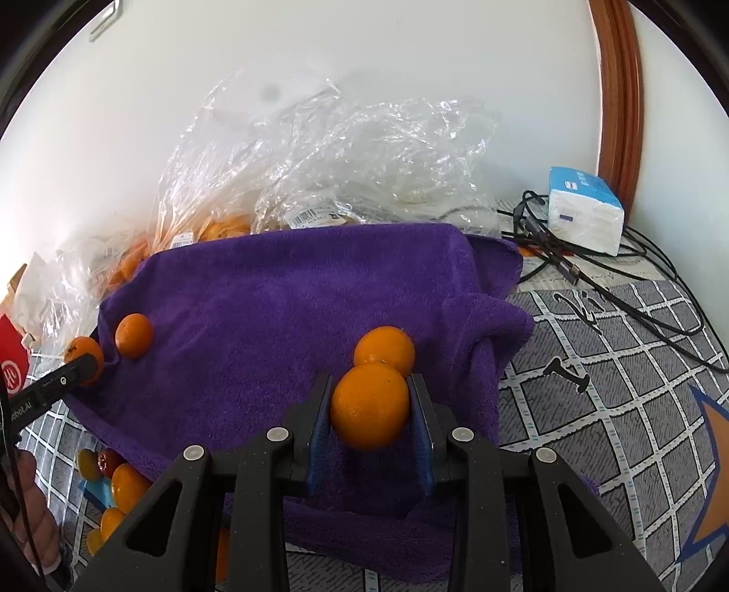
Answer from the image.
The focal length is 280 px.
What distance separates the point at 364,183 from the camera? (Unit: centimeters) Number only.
27.3

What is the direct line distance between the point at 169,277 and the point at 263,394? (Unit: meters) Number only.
0.202

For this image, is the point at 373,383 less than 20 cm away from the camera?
yes

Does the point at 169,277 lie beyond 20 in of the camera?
no

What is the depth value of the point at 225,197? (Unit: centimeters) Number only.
30.0

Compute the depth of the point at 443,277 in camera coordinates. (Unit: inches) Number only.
7.6

